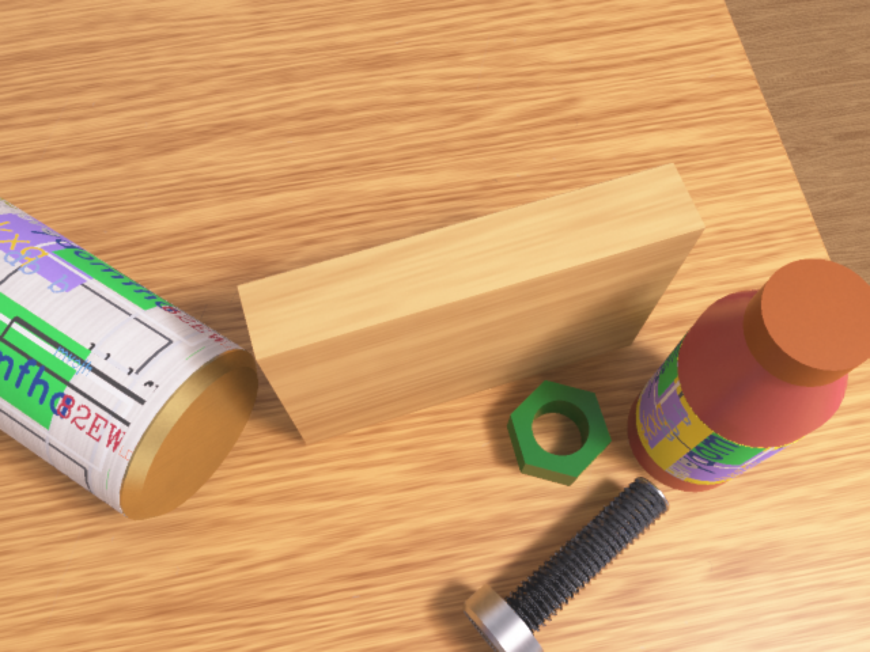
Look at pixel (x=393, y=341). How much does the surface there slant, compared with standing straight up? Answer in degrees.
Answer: 0
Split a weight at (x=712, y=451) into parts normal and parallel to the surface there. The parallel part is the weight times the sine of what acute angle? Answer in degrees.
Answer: 90
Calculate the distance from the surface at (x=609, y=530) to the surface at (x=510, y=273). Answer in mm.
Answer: 104
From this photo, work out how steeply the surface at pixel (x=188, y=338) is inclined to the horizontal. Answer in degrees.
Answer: 44
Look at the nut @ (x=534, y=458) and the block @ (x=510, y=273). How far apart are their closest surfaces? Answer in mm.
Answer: 8
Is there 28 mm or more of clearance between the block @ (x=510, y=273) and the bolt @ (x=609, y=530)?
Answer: yes
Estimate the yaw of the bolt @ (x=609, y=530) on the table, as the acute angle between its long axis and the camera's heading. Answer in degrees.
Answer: 50
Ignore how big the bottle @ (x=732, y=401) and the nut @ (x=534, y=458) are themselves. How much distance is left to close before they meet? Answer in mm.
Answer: 11
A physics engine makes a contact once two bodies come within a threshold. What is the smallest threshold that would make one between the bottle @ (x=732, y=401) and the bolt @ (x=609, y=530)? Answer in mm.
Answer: 8
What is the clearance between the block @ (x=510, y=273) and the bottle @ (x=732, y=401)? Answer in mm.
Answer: 17
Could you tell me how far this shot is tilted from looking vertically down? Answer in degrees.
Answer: 22
